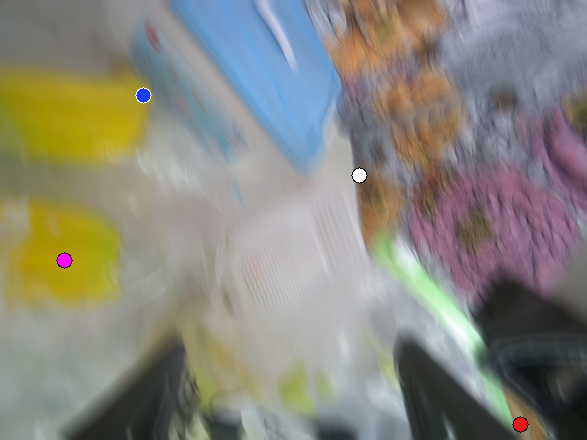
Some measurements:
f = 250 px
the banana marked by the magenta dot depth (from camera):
8.5 inches
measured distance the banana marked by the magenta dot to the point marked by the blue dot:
7.6 inches
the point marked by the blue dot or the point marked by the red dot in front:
the point marked by the blue dot
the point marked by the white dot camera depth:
37.7 inches
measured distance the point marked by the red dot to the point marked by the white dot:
30.2 inches
